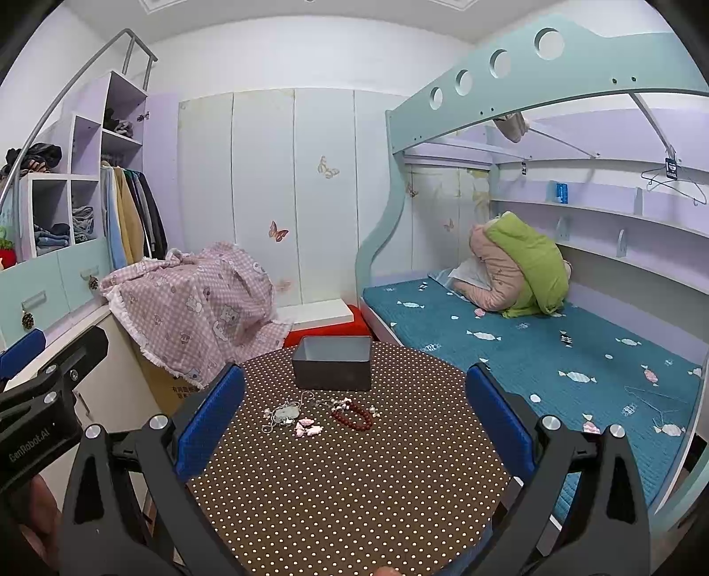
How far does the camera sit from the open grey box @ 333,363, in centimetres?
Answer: Roughly 46.7 cm.
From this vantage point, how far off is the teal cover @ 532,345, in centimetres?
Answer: Roughly 102.6 cm.
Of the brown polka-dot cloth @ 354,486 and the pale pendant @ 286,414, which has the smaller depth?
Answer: The brown polka-dot cloth.
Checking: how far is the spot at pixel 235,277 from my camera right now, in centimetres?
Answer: Roughly 127.9 cm.
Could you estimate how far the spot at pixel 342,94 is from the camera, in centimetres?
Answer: Roughly 148.3 cm.
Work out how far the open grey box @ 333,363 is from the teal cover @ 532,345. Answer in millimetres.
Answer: Roughly 1017 mm.
